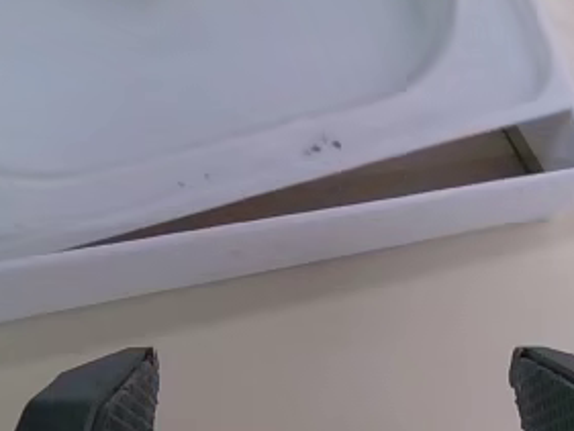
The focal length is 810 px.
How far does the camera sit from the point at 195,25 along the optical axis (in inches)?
7.02

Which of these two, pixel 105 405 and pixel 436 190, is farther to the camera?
pixel 436 190

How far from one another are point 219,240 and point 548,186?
0.082 metres

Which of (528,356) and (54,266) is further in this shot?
(54,266)

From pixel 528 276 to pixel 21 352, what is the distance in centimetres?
11.7

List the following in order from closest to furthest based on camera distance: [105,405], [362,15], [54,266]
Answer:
[105,405] → [54,266] → [362,15]

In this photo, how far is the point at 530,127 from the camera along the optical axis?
20.0cm

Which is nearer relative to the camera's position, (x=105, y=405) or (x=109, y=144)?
(x=105, y=405)

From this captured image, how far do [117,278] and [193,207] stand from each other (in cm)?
2.0

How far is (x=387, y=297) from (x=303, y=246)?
0.081ft

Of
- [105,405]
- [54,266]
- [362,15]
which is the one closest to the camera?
[105,405]

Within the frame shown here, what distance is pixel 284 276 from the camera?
6.82 inches

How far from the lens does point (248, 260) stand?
16.4cm

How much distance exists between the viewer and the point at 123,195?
148 mm

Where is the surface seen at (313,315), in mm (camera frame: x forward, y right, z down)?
(170, 6, 21)

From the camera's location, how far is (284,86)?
17.6 centimetres

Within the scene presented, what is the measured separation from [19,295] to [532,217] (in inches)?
4.84

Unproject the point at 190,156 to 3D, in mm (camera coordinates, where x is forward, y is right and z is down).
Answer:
(155, -18, -11)

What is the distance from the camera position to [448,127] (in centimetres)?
17.6

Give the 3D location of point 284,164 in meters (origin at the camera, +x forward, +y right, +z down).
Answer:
(0.160, 0.000, -0.010)

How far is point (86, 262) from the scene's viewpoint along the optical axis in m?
0.143

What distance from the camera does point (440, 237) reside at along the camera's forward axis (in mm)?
190

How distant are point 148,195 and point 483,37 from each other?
8.8 centimetres
